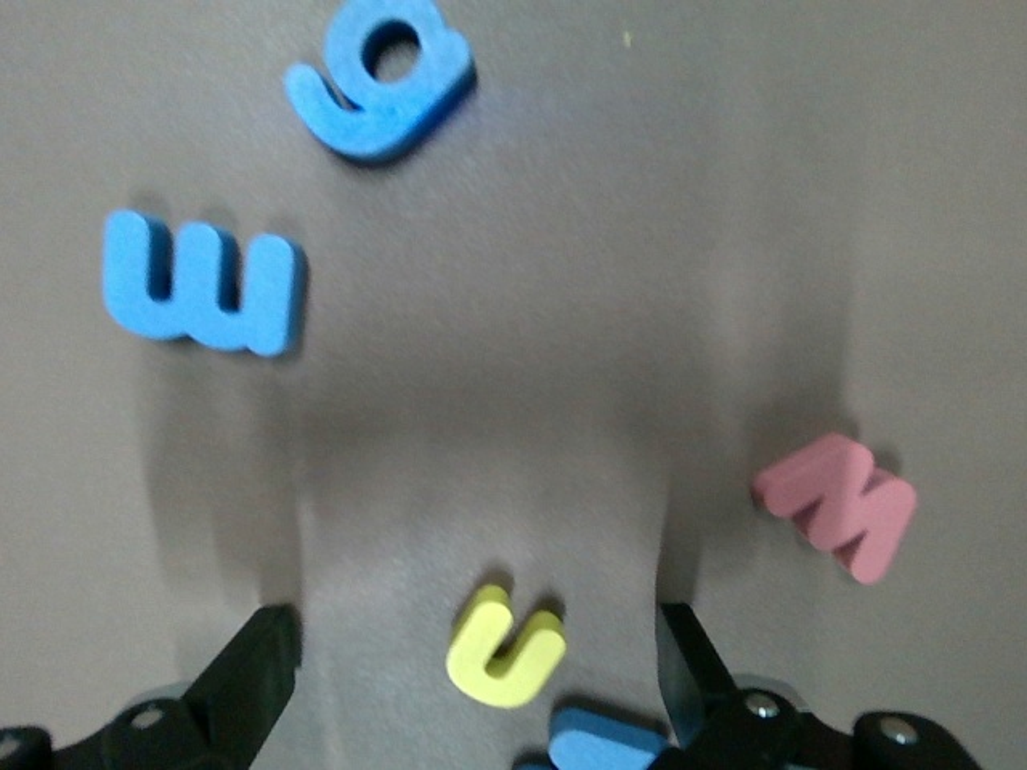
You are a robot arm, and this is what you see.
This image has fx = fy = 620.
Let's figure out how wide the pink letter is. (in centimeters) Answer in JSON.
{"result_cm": 3.3}
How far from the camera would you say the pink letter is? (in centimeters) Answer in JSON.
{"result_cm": 13.9}
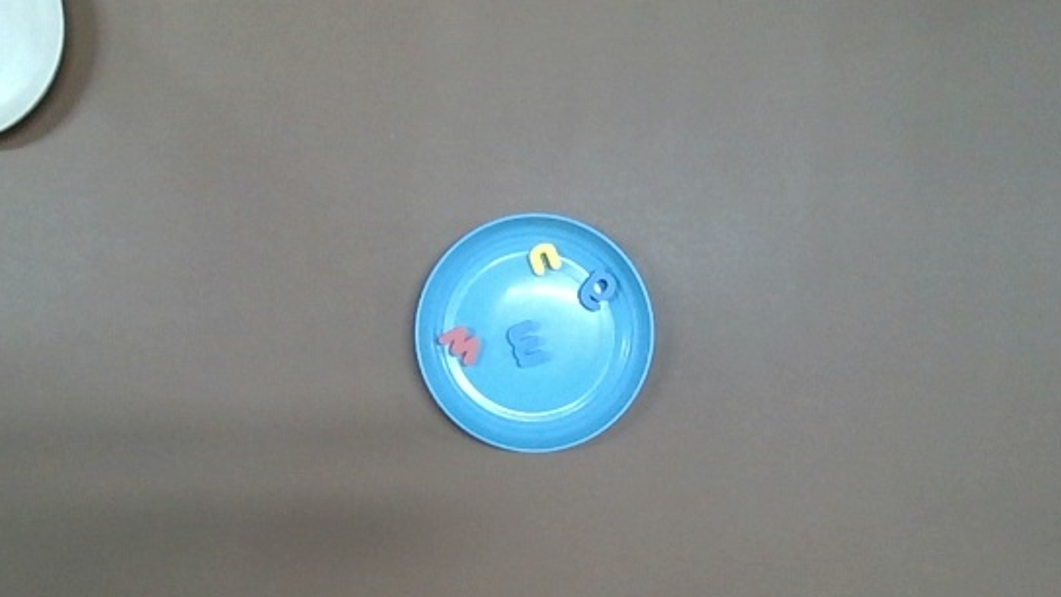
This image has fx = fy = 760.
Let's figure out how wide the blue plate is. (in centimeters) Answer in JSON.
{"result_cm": 20.1}
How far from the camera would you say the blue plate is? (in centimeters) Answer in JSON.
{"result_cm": 64.7}
